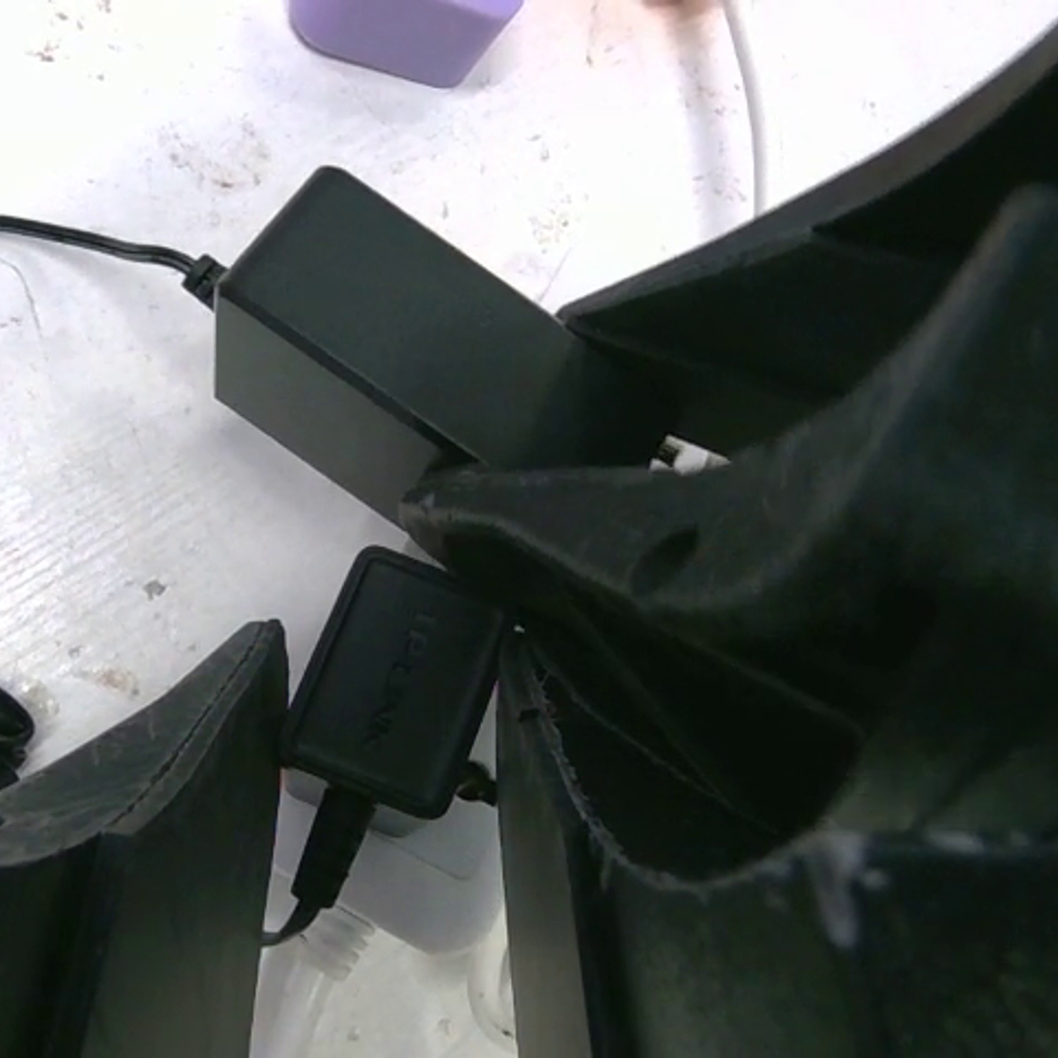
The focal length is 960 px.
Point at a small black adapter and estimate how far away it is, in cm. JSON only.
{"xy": [391, 699], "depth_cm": 13.5}
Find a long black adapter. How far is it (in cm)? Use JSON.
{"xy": [397, 364], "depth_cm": 14.4}
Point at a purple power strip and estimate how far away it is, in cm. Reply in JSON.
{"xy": [404, 54], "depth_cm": 23.6}
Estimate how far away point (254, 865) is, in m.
0.12
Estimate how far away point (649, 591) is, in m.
0.09
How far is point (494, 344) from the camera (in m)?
0.15
